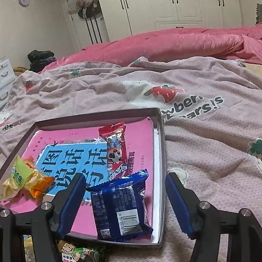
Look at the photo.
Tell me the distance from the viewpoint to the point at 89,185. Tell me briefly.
Somewhere near 20.3 centimetres.
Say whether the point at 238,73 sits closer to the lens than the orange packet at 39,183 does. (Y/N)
N
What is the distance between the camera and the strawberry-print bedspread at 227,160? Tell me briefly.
Roughly 17.7 centimetres from the viewpoint.
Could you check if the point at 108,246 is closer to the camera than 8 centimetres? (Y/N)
N
